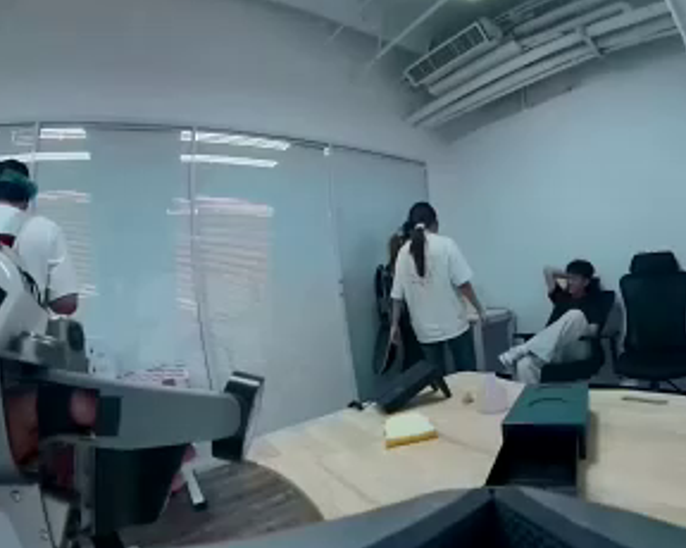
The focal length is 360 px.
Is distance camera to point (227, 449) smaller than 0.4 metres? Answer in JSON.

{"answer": true}

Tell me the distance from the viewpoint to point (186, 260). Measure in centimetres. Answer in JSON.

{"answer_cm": 283.6}

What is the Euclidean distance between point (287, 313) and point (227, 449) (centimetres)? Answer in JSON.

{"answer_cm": 291.6}

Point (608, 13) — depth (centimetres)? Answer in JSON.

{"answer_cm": 176.3}

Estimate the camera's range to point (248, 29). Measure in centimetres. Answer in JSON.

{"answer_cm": 305.2}

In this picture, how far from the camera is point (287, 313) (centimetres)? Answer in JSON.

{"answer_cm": 310.3}

